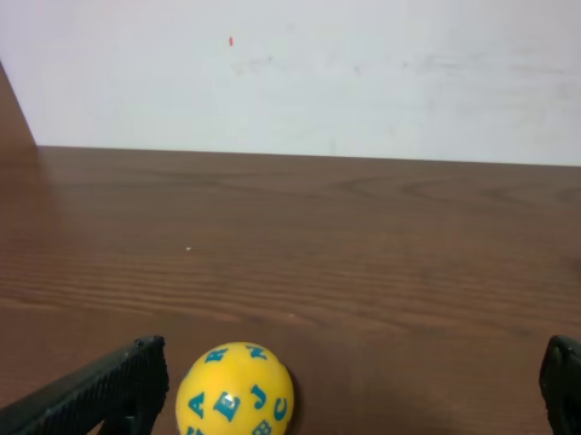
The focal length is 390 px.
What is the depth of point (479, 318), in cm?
33.3
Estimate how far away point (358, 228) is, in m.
0.447
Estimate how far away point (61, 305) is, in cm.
33.7
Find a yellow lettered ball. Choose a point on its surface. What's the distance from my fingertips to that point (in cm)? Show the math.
Where the fingertips would meet: pixel (344, 357), depth ≈ 9.5 cm
Yellow lettered ball: pixel (234, 394), depth ≈ 20.2 cm
Forward = object depth - fingertip depth = 20.2 - 9.5 = 10.7 cm
Right of the fingertips ≈ -5.8 cm
Down from the fingertips ≈ 5.7 cm
Distance = √(forward² + right² + down²) = √(10.7² + (-5.8)² + 5.7²) = 13.4 cm
